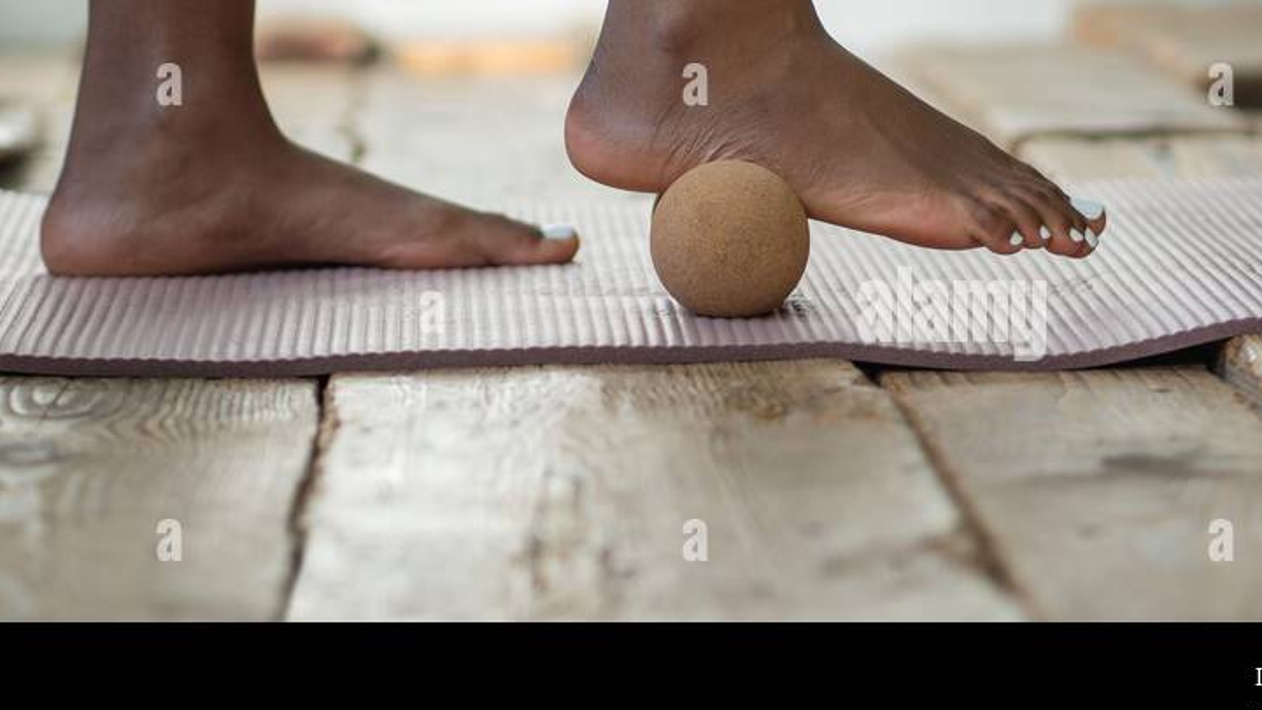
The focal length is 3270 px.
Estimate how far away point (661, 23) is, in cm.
139.0
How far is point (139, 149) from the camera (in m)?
1.408
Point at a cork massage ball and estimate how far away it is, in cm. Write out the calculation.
Pixel: (730, 239)
Opposite edges: (691, 169), (770, 312)
Apparent span = √((770 - 691)² + (312 - 169)²) = 163 px
Physical span ≈ 6.7 cm
Distance from the camera = focal length × physical span / apparent span = 3270 × 6.7 / 163 = 134.4 cm
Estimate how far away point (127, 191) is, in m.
1.408
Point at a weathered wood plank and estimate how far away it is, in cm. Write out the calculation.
Pixel: (631, 498)
Opposite edges: (311, 491), (959, 519)
Apparent span = √((959 - 311)² + (519 - 491)²) = 649 px
Physical span ≈ 22.7 cm
Distance from the camera = focal length × physical span / apparent span = 3270 × 22.7 / 649 = 114.4 cm
